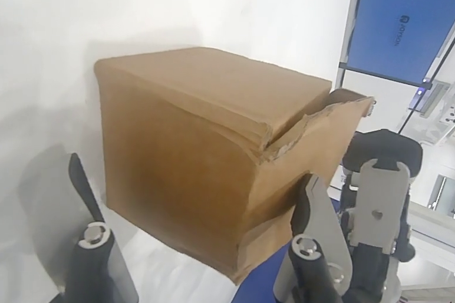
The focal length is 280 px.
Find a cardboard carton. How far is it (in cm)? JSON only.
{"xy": [211, 139], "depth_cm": 9.9}
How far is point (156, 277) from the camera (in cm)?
25.1
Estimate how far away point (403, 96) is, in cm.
371.1
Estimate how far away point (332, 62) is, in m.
0.54
